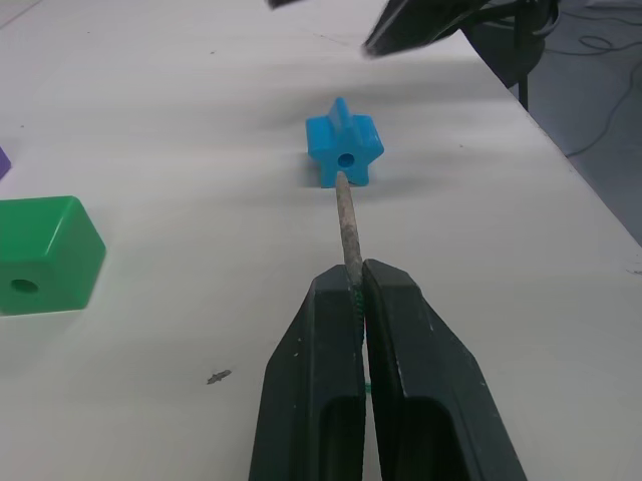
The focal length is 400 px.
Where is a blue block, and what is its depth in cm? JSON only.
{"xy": [344, 142], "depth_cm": 17.2}
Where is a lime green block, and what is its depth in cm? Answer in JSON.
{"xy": [52, 248], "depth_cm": 12.5}
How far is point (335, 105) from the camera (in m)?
0.189
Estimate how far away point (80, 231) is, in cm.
13.9
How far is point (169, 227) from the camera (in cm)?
16.7
